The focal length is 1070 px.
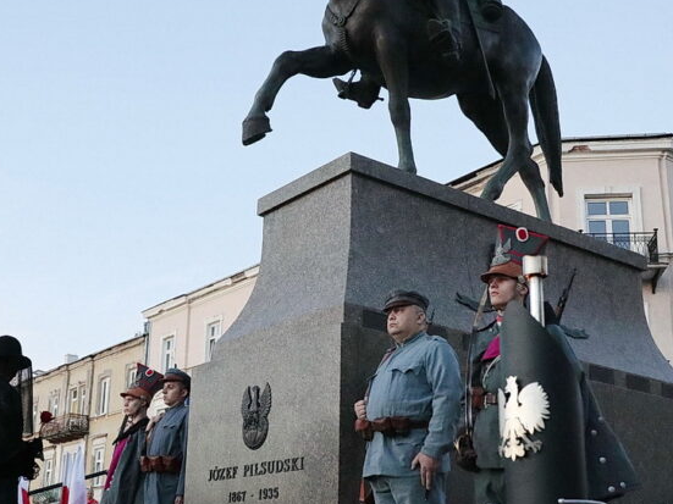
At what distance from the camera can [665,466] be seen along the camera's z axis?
821cm

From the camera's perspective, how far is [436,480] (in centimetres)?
516

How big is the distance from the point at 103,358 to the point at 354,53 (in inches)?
1800

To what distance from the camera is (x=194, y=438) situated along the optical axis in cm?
752

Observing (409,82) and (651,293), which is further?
(651,293)

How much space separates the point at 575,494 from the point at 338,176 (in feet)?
14.1

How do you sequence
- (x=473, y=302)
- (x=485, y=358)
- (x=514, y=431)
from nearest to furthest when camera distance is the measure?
1. (x=514, y=431)
2. (x=485, y=358)
3. (x=473, y=302)

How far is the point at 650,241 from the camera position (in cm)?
3005

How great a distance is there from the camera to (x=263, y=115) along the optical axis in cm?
770

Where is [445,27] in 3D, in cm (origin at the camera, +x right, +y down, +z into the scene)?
(82, -169, 807)

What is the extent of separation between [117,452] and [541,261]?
6084mm

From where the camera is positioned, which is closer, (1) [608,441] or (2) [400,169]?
(1) [608,441]

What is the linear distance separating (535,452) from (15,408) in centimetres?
351

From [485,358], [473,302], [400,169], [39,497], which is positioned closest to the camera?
[485,358]

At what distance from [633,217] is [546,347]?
94.4ft

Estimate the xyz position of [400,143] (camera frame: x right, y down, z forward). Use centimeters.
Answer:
(47, -81, 797)

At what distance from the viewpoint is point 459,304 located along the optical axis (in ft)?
24.2

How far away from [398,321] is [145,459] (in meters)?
3.23

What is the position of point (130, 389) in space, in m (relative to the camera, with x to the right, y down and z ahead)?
(-1.71, 1.14, 8.77)

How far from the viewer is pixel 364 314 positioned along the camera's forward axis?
657cm

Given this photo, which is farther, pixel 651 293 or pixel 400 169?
pixel 651 293

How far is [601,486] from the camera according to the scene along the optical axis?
3.89 meters

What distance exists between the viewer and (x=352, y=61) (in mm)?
8190
